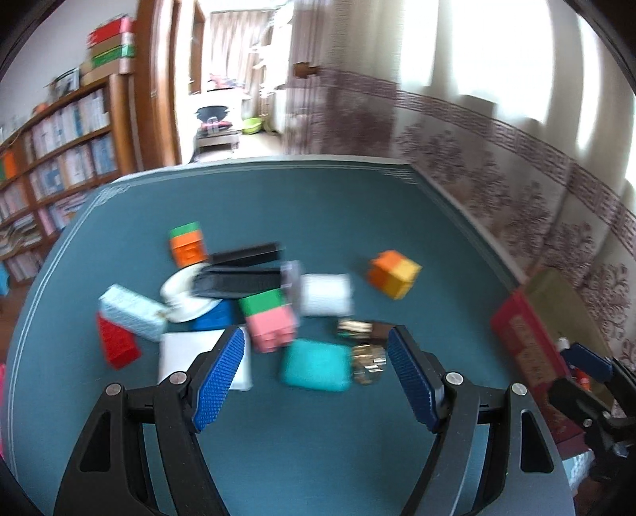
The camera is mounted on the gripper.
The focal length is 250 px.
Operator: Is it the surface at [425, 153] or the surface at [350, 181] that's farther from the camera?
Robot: Seen from the camera, of the surface at [425, 153] and the surface at [350, 181] the further one is the surface at [425, 153].
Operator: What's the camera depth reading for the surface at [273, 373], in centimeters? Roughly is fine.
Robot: The depth of the surface at [273, 373] is 19 cm.
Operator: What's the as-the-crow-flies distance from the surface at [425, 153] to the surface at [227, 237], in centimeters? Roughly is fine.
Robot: As the crow flies, the surface at [425, 153] to the surface at [227, 237] is 52 cm.
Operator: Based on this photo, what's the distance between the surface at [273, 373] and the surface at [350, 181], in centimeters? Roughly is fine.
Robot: The surface at [273, 373] and the surface at [350, 181] are 37 cm apart.
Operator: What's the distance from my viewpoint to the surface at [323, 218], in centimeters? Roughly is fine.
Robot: Seen from the camera, the surface at [323, 218] lies at a depth of 35 cm.
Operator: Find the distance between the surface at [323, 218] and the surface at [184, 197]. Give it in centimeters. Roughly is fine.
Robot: A straight line from the surface at [323, 218] to the surface at [184, 197] would be 24 cm long.
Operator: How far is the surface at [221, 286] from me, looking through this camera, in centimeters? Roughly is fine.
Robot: In this image, the depth of the surface at [221, 286] is roughly 19 cm.
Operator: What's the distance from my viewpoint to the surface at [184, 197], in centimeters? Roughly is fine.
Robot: Judging by eye, the surface at [184, 197] is 36 cm from the camera.
